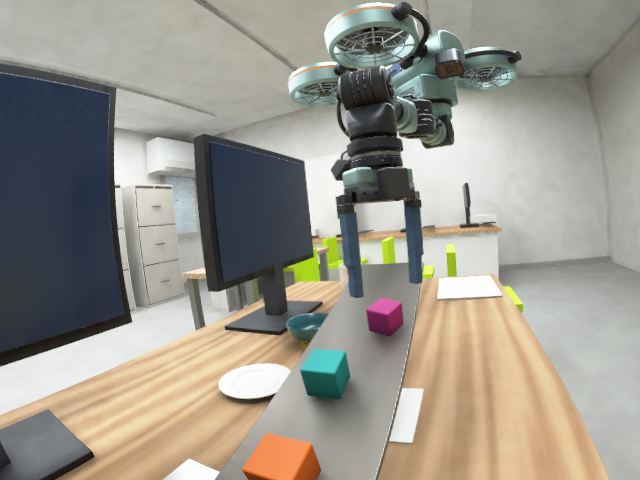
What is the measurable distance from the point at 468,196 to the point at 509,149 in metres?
1.417

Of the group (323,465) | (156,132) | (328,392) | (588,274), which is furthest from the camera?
(156,132)

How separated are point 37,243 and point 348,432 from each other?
0.435m

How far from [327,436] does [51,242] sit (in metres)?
0.416

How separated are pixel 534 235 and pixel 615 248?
4.733 feet

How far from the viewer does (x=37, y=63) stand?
77.16 inches

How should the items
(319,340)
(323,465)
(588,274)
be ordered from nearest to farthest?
(323,465) → (319,340) → (588,274)

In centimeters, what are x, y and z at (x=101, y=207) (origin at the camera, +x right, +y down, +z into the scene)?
(-33.4, -5.0, 40.1)

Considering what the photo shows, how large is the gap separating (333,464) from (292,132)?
18.277 ft

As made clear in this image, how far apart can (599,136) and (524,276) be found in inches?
104.08

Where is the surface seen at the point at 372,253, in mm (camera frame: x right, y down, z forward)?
(646, 166, 3849)

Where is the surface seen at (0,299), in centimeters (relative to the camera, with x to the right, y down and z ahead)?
(-39.3, 7.3, 24.1)

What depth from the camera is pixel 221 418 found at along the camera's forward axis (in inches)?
15.69

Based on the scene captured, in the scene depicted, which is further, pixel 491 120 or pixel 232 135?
pixel 232 135

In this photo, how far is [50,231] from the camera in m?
0.319

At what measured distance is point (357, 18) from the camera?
23.84 inches

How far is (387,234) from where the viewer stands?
400.7cm

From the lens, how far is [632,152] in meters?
2.546

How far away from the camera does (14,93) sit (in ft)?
0.811

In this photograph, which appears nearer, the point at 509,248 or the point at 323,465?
the point at 323,465

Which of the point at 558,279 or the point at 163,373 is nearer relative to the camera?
the point at 163,373

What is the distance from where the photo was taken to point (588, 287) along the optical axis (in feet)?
8.690

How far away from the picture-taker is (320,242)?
4.069 m
